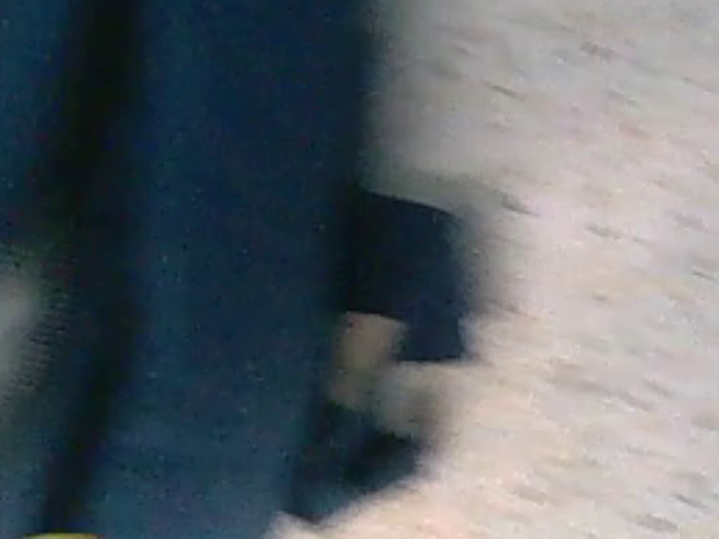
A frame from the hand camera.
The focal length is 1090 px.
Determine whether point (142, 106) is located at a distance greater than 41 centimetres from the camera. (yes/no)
No.

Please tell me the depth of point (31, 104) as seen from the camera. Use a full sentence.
The distance from the camera to point (31, 104) is 19.8 centimetres.

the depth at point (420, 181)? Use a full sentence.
The distance between the lens and point (420, 181) is 22.8 centimetres.

